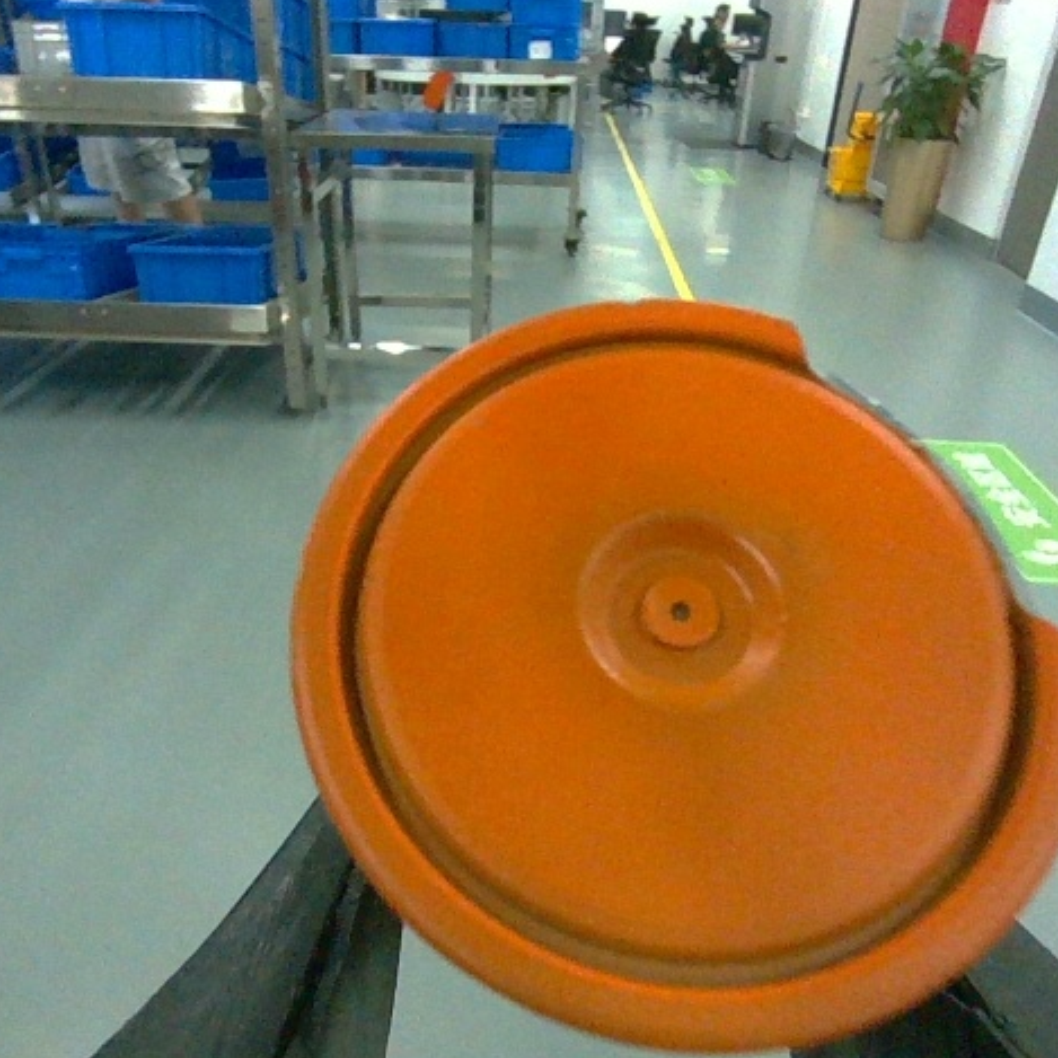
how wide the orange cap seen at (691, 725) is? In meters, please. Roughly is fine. 0.05 meters
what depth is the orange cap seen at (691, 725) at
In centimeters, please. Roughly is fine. 7 centimeters
